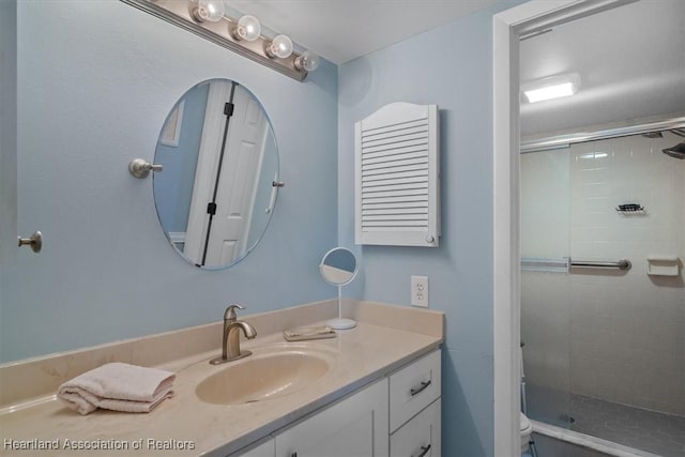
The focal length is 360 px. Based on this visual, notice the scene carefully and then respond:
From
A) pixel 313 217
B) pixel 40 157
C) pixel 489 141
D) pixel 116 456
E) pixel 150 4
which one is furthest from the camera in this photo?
pixel 313 217

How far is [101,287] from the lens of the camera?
100cm

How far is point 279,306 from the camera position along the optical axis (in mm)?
1504

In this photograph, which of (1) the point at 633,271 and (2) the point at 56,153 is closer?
(2) the point at 56,153

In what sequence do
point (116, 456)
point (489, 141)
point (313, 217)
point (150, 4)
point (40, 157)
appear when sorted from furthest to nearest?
point (313, 217) → point (489, 141) → point (150, 4) → point (40, 157) → point (116, 456)

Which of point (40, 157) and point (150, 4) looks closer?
point (40, 157)

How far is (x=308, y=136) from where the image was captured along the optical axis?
165 cm

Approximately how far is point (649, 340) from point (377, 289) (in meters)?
2.32

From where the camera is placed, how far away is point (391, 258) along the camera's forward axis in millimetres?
1609

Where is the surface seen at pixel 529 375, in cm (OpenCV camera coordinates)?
(136, 107, 261)

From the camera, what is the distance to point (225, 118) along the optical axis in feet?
4.29

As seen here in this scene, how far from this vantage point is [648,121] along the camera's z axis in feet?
8.46

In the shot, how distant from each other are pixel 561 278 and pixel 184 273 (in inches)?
98.5

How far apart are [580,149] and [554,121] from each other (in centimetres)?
35

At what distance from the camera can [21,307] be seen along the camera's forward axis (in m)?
0.86

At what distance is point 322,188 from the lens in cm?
173

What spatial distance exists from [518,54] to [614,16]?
474 millimetres

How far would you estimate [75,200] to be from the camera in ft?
3.12

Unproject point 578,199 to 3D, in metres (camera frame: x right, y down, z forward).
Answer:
(1.86, -0.23, 2.83)

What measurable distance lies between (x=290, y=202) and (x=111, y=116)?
731mm

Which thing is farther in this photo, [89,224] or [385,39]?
[385,39]

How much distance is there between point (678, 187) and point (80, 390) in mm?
3421

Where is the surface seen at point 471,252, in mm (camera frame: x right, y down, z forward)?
(500, 91, 1388)
